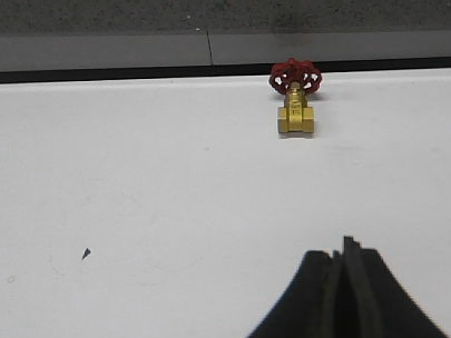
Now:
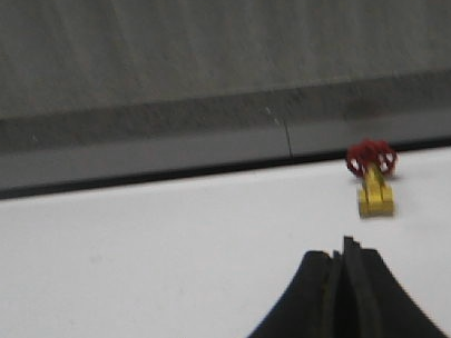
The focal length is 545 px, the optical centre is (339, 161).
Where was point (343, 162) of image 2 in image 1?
[266, 78]
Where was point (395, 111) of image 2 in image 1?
[324, 30]
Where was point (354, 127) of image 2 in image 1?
[281, 42]
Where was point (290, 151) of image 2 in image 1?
[210, 61]
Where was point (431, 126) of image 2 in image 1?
[359, 48]
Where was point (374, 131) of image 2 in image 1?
[301, 49]
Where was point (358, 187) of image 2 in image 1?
[279, 105]
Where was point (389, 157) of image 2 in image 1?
[313, 77]
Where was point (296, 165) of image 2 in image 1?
[218, 77]
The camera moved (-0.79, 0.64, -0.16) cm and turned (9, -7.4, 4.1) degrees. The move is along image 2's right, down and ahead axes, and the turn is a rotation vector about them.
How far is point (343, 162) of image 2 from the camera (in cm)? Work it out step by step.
In image 1: (266, 78)
Lens distortion: small
Corrected for the turn = (266, 78) rotated by (-9, 7.4, -4.1) degrees = (335, 167)
Disparity in x = 335 - 343 = -8 px, too small to triangulate
Depth ≈ 60.9 cm
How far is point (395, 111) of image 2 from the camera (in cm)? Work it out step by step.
In image 1: (324, 30)
Lens distortion: small
Corrected for the turn = (324, 30) rotated by (-9, 7.4, -4.1) degrees = (388, 117)
Disparity in x = 388 - 395 = -7 px, too small to triangulate
Depth ≈ 58.3 cm
